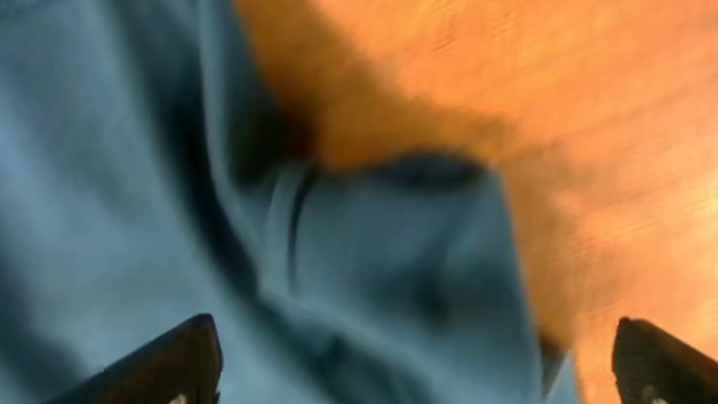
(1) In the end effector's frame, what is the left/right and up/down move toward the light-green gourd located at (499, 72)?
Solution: not in the image
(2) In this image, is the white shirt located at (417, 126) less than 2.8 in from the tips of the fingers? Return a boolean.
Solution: not visible
